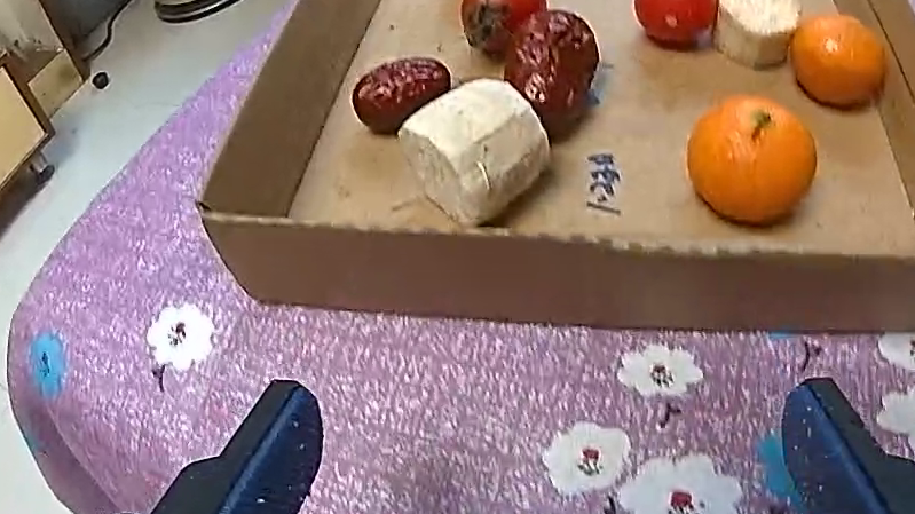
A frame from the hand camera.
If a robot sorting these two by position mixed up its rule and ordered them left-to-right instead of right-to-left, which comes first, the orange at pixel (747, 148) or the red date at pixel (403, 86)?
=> the red date
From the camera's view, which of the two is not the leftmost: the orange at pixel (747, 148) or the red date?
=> the orange
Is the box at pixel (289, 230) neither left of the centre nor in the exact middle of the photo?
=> no
